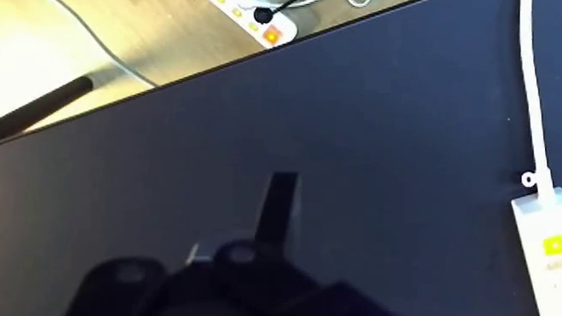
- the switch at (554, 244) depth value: 546 mm
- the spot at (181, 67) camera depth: 1467 mm
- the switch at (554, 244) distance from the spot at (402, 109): 185 mm
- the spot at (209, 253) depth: 619 mm
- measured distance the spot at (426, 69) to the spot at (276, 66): 133 mm
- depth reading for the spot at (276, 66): 556 mm
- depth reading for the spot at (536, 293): 583 mm
